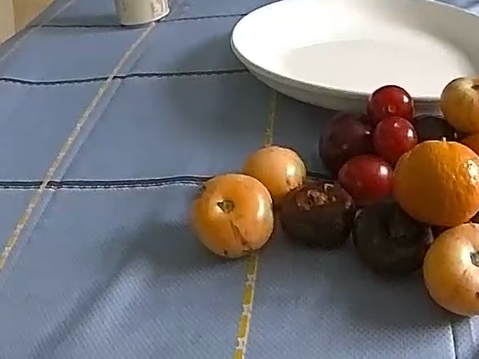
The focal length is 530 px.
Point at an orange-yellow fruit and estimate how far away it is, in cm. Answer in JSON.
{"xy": [439, 178], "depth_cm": 23.9}
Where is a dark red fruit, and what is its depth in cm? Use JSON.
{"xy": [344, 136], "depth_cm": 31.5}
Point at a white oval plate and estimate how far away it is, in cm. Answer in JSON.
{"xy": [330, 48], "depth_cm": 47.2}
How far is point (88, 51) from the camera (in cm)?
52.1
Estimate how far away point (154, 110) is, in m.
0.415
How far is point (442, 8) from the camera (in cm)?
48.8
